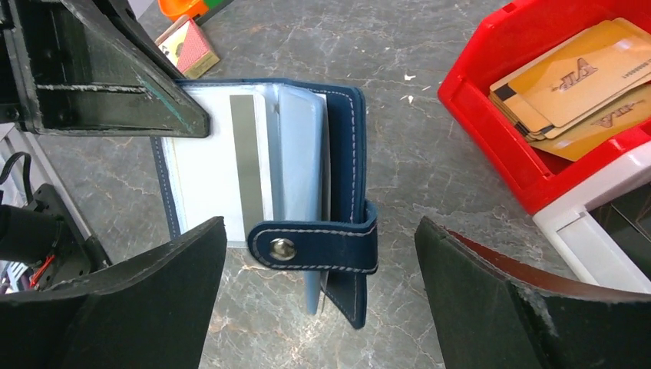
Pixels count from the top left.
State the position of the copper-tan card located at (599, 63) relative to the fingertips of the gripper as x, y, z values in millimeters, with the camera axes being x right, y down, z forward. (204, -106, 91)
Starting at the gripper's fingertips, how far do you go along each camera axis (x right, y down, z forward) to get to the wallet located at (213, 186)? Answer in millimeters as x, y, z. (-60, -16, 37)
